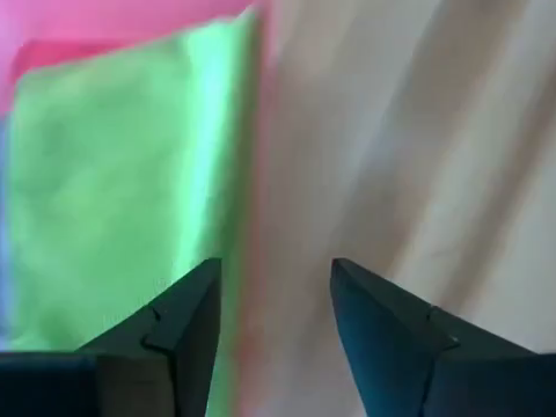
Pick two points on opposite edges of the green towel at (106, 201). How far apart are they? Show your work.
True span ≈ 13.0 cm
Opposite edges: (8, 194), (243, 213)
Span in pixels = √((243 - 8)² + (213 - 194)²) = 236 px
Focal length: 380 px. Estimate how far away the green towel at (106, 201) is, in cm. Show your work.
Depth = focal length · true span / span in pixels = 380 · 13.0 / 236 = 20.9 cm
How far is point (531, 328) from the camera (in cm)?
19.0
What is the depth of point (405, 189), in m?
0.204
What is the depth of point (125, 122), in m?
0.200
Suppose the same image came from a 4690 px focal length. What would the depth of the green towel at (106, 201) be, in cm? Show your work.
Depth = focal length · true span / span in pixels = 4690 · 13.0 / 236 = 258.3 cm
